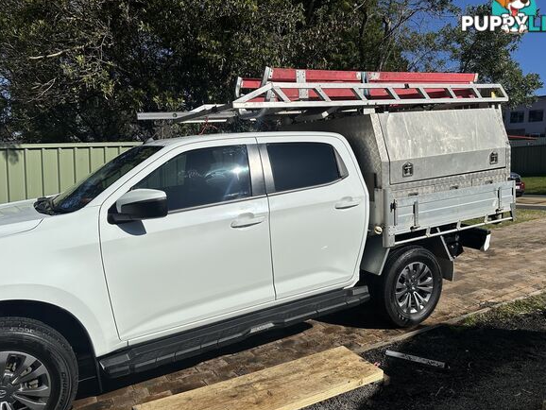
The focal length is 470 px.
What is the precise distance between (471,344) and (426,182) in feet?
5.32

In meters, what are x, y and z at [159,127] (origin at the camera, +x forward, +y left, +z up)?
(10.83, 2.58, 1.77)

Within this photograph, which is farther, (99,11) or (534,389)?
(99,11)

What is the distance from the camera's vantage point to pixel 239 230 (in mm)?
3707

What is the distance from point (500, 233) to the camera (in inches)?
409

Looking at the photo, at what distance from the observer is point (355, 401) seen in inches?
139

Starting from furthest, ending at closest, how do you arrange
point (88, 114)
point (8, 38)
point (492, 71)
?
1. point (492, 71)
2. point (88, 114)
3. point (8, 38)

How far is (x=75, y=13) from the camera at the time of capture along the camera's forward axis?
8.20m

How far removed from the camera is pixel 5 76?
945cm

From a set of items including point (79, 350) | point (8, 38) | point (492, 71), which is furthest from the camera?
point (492, 71)

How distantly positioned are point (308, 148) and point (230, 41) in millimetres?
5400

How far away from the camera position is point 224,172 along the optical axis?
384cm

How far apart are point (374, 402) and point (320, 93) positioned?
8.65 ft

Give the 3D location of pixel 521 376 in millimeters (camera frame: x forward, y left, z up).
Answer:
(3853, -2050, -1412)

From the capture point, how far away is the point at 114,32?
8875mm

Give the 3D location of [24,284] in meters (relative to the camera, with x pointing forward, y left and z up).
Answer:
(2.93, 1.52, -0.49)

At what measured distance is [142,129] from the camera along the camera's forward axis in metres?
12.4

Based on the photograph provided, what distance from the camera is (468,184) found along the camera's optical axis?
200 inches

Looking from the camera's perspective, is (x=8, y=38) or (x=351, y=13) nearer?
(x=8, y=38)

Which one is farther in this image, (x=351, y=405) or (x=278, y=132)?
(x=278, y=132)

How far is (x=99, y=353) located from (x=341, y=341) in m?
2.36

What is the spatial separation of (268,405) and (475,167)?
341cm

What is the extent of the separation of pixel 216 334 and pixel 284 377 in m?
0.63
